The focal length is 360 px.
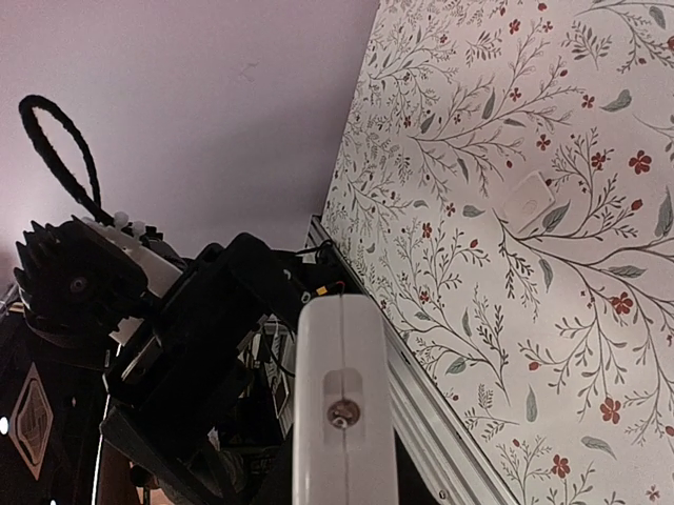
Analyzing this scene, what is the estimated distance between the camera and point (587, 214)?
0.220 meters

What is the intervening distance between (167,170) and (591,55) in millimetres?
712

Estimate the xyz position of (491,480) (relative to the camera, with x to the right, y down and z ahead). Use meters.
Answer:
(0.140, 0.210, 0.263)

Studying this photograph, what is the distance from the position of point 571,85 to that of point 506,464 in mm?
325

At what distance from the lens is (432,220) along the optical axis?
1.317 ft

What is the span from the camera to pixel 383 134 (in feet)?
1.733

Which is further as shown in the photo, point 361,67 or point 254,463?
point 254,463

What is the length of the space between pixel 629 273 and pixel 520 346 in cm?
11.3

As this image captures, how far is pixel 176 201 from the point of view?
697mm

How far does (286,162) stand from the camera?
728 mm

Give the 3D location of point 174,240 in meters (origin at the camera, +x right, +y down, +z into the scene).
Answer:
(-0.362, -0.024, 0.736)

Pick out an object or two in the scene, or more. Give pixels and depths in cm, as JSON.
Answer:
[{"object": "small flat white cover plate", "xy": [530, 197], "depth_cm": 27.2}]

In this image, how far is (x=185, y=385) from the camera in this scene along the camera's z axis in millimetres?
167

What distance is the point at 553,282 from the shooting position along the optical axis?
0.803 feet

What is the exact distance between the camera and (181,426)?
0.164 meters

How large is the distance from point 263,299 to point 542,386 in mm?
227

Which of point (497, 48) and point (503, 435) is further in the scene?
point (497, 48)

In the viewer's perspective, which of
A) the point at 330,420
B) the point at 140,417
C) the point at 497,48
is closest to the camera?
the point at 330,420
